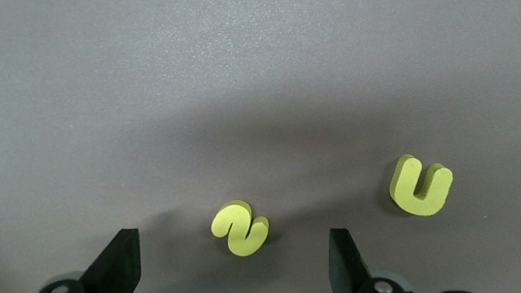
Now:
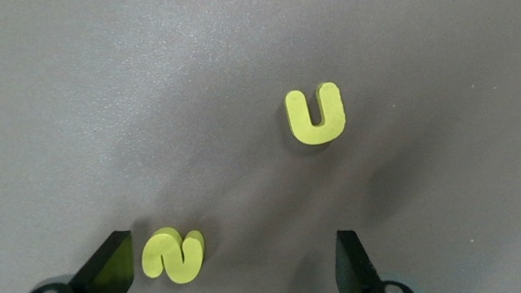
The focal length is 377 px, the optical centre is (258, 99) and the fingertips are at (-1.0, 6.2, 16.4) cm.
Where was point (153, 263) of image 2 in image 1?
[223, 226]
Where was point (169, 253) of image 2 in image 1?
[238, 224]
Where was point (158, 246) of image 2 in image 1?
[233, 214]
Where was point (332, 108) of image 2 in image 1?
[438, 190]
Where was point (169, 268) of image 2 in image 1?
[232, 238]
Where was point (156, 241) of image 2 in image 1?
[232, 209]
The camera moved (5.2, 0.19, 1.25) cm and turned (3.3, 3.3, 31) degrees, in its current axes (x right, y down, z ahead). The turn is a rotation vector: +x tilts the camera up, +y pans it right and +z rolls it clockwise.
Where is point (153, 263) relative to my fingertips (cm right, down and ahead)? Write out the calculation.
Match in image 1: (223, 226)
Lens distortion: small
With the camera's turn undone = (223, 226) rotated by (-3.3, -3.3, -31) degrees = (279, 256)
Disparity in x = 279 - 153 = 126 px
Pixels from centre = 279 - 258 = 21 px
Depth = (focal length × move right - pixels from centre × move ahead) / disparity = (377 × 5.2 - 21 × 1.25) / 126 = (1960.4 - 26.25) / 126 = 1934.15 / 126 = 15.4 cm
Right of the camera = (x - centre x) × depth / focal length = (153 - 258) × 15.4 / 377 = -4.3 cm
Down from the camera = (y - centre y) × depth / focal length = (263 - 99) × 15.4 / 377 = 6.7 cm
From the fingertips = (right, down, depth) - fingertips = (-4.3, 6.7, 15.4) - (-1.0, 6.2, 16.4) = (-3.3, 0.5, -1.0) cm
Would closing now pinch that exact spot? maybe
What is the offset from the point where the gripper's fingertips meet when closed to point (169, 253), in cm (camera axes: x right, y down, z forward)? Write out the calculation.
Match in image 1: (238, 224)
Lens distortion: small
With the camera's turn undone = (238, 224) rotated by (-3.3, -3.3, -31) degrees = (291, 246)
Disparity in x = 291 - 169 = 122 px
Pixels from centre = 291 - 258 = 33 px
Depth = (focal length × move right - pixels from centre × move ahead) / disparity = (377 × 5.2 - 33 × 1.25) / 122 = (1960.4 - 41.25) / 122 = 1919.15 / 122 = 15.7 cm
Right of the camera = (x - centre x) × depth / focal length = (169 - 258) × 15.7 / 377 = -3.7 cm
Down from the camera = (y - centre y) × depth / focal length = (253 - 99) × 15.7 / 377 = 6.4 cm
From the fingertips = (right, down, depth) - fingertips = (-3.7, 6.4, 15.7) - (-1.0, 6.2, 16.4) = (-2.7, 0.2, -0.7) cm
Would closing now pinch that exact spot? maybe
